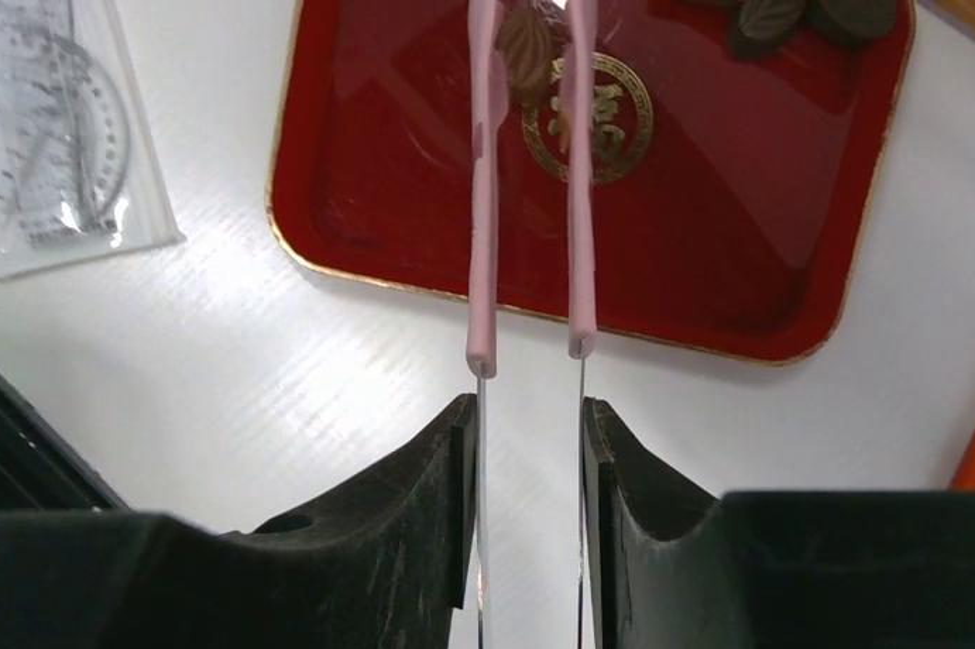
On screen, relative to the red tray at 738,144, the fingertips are lower.
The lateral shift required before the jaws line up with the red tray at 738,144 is 8.3 cm right.
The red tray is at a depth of 26.2 cm.
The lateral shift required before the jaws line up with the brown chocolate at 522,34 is 0.9 cm left.
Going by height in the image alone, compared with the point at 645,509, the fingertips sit higher.
